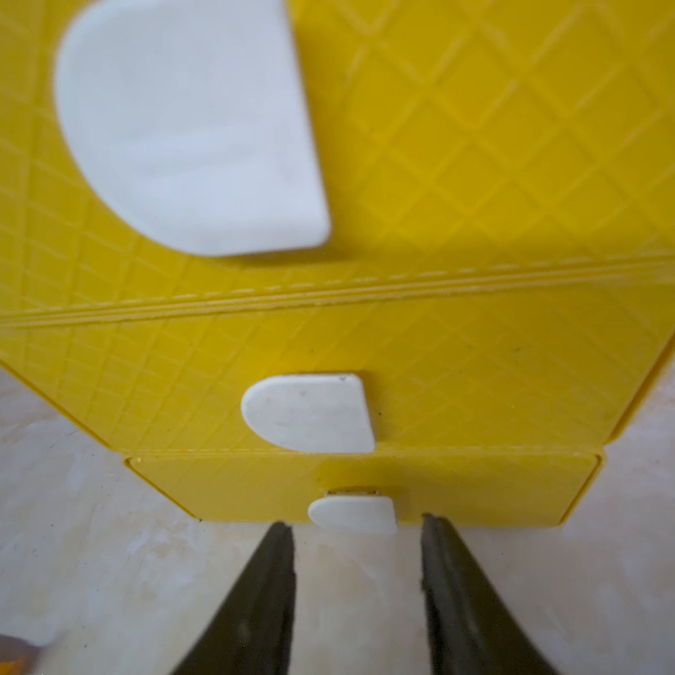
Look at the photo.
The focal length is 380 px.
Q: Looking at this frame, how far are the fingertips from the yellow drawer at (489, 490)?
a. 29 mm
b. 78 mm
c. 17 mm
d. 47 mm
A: b
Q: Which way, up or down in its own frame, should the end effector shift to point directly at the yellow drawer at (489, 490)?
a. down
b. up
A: a
